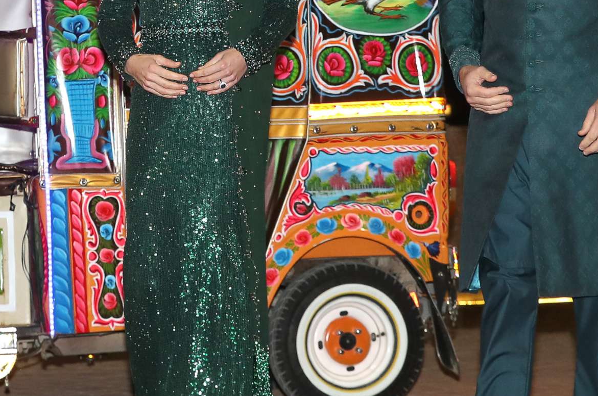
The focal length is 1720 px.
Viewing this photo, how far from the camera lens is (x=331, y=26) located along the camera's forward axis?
24.1ft

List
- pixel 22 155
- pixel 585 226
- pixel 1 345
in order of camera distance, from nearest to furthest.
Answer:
pixel 585 226 < pixel 1 345 < pixel 22 155

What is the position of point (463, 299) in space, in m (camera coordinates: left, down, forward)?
(-1.11, 0.68, 11.87)

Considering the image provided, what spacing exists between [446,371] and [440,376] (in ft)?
0.13

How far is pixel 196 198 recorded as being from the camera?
5471 mm

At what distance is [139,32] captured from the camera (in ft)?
18.6

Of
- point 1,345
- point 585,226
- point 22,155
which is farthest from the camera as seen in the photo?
point 22,155

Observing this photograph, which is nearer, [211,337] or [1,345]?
[211,337]

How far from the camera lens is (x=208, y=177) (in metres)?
5.48

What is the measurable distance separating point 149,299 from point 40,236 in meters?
1.76

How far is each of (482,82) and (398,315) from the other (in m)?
2.44

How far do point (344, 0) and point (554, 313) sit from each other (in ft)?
14.4

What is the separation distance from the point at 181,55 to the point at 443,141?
218 centimetres

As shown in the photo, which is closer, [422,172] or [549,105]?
[549,105]

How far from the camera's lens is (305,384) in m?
7.49

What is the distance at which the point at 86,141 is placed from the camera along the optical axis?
7182mm

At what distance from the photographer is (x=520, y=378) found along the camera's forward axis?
5285mm

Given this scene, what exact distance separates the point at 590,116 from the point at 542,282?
0.54 m

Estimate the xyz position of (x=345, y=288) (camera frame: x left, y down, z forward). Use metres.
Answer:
(-0.20, 0.39, 7.59)

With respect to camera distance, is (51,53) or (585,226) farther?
(51,53)

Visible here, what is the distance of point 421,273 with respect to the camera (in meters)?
7.57

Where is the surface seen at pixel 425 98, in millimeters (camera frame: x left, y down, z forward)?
(-540, -427, 7453)

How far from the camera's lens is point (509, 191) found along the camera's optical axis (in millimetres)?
5354
